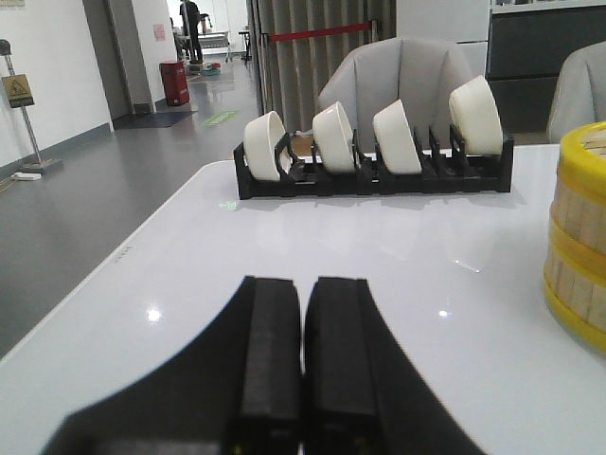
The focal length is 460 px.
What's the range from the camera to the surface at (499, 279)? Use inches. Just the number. 18.4
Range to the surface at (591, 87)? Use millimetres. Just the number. 963
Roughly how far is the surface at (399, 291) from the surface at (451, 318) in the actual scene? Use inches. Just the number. 2.4
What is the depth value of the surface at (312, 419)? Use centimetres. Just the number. 7.4
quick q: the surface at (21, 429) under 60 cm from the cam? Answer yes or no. yes
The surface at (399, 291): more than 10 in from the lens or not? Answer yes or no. yes
